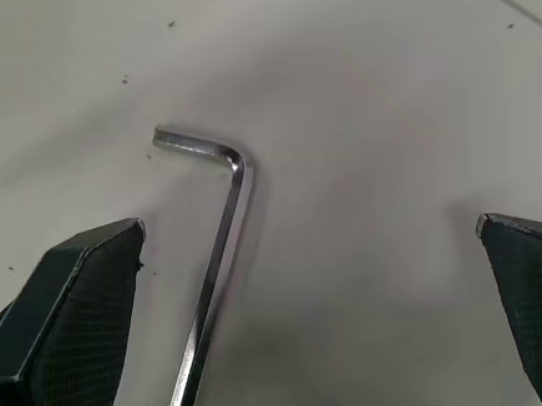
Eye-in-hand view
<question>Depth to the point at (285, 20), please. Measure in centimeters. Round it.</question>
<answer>14 cm.</answer>
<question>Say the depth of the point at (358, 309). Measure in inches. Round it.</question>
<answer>4 in.</answer>
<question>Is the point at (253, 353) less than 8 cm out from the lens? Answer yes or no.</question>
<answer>No.</answer>
